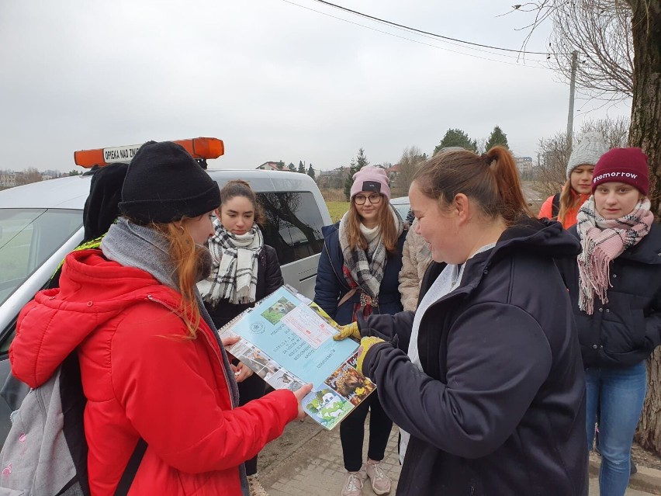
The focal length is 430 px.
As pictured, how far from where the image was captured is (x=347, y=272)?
2781 millimetres

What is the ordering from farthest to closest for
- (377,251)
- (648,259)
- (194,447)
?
(377,251) → (648,259) → (194,447)

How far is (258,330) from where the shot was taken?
1.92 metres

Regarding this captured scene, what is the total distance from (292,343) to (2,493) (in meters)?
1.06

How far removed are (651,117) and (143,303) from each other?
3.23 meters

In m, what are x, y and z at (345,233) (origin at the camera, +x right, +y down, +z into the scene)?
(0.10, -0.10, 2.80)

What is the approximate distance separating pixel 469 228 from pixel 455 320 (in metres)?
0.30

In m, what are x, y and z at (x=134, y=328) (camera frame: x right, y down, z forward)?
(-0.50, 0.20, 1.09)

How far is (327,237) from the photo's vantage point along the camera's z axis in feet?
9.57

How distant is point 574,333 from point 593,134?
237cm

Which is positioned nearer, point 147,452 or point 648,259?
point 147,452

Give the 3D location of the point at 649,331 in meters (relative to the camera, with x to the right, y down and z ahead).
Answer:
(1.61, 0.42, 2.17)

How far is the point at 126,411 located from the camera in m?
1.11

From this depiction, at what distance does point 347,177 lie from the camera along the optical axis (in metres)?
34.0

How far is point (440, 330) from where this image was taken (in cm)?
125

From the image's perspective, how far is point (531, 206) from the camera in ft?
4.75

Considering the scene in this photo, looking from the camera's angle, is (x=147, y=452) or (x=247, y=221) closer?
(x=147, y=452)

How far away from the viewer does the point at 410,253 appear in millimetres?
2711

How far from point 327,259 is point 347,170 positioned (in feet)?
118

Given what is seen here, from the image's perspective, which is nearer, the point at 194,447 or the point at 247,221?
the point at 194,447

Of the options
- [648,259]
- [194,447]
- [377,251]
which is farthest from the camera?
[377,251]

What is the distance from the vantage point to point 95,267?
3.73ft

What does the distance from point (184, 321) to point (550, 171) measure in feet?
48.6
